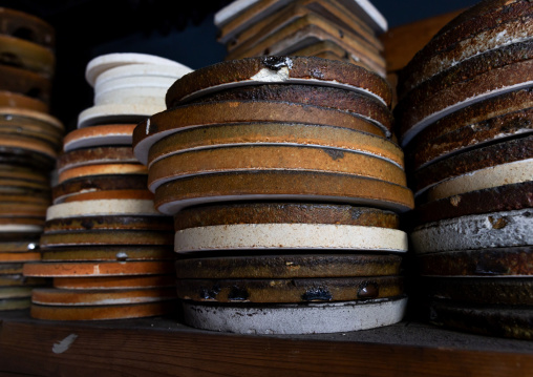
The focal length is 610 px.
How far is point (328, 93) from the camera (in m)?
0.500
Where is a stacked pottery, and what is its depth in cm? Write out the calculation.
Pixel: (280, 195)
Edge pixels: (228, 61), (337, 330)
Apparent span = √((337 − 228)² + (330 − 61)²) = 290 px
Actual span ≈ 23.0 cm
Depth = focal length × actual span ÷ apparent span = 610 × 23.0 ÷ 290 = 48.4 cm
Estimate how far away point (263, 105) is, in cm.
48.0
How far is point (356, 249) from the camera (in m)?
0.476
